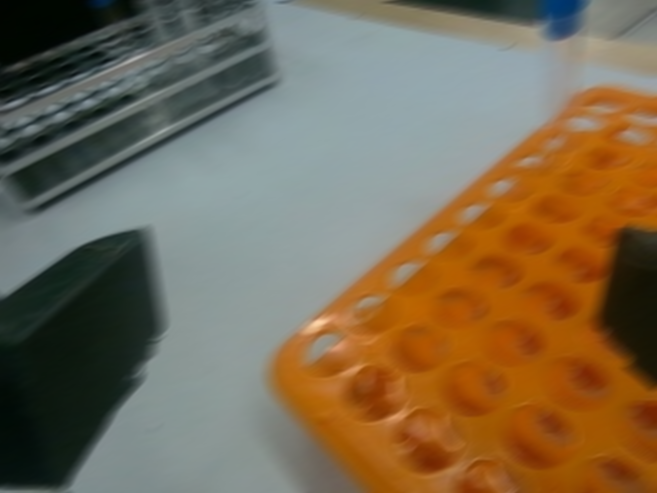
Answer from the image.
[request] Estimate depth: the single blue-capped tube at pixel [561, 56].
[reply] 17.8 cm
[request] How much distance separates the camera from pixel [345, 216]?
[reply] 28.1 cm
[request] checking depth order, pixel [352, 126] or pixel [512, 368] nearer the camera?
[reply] pixel [512, 368]
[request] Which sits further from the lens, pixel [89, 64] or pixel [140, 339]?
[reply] pixel [89, 64]
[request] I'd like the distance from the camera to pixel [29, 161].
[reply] 32.4 cm
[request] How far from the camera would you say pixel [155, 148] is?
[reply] 38.3 cm
